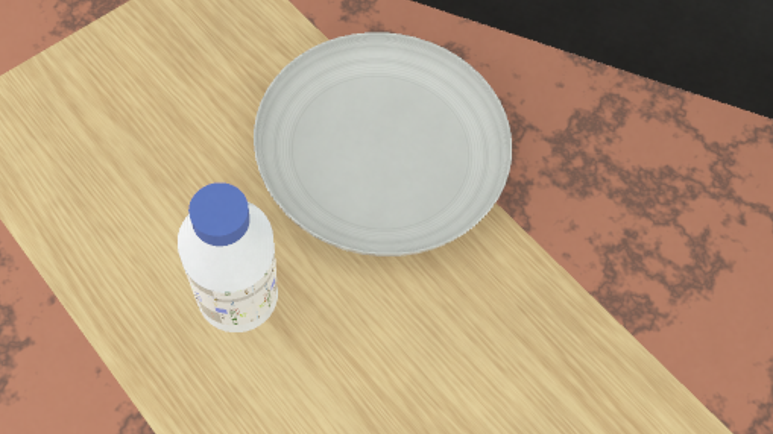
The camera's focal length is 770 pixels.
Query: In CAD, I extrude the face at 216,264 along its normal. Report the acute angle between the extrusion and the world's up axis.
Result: 62°
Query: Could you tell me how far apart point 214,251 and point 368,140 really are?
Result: 8 inches
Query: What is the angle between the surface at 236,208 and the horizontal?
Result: 0°
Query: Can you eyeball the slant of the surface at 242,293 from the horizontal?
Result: 90°
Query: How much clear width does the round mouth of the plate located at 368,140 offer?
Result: 7 inches
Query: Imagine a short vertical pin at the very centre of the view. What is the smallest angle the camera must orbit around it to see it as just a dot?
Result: 26°
